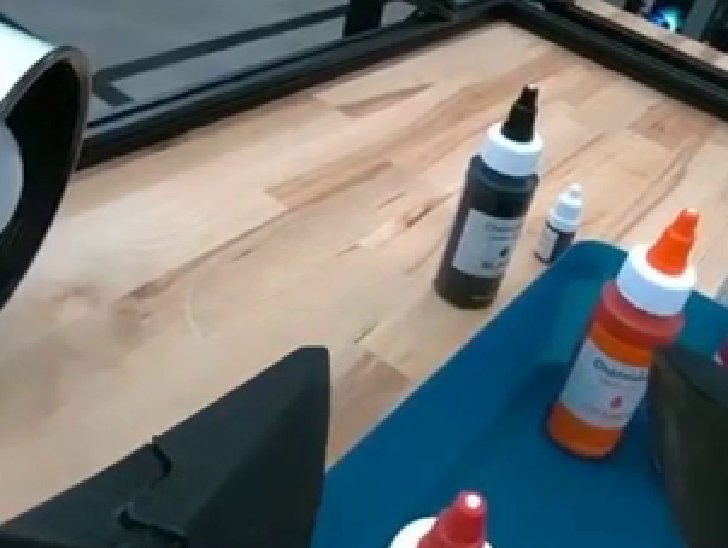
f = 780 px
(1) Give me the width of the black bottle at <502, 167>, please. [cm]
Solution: 3.1 cm.
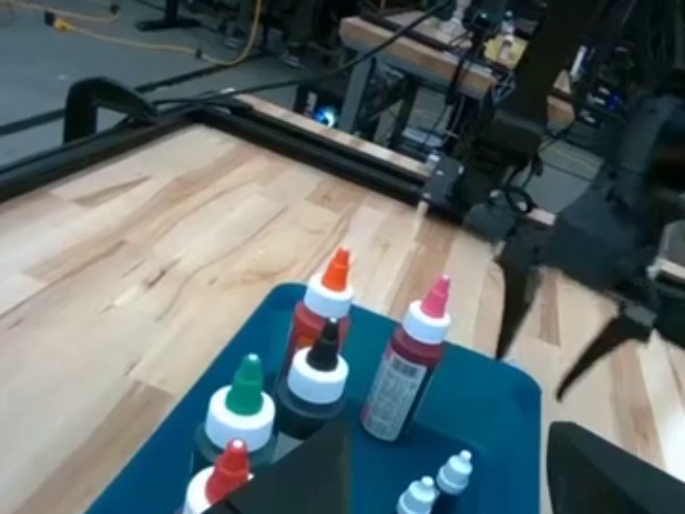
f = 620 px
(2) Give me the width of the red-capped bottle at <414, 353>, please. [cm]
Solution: 3.3 cm.
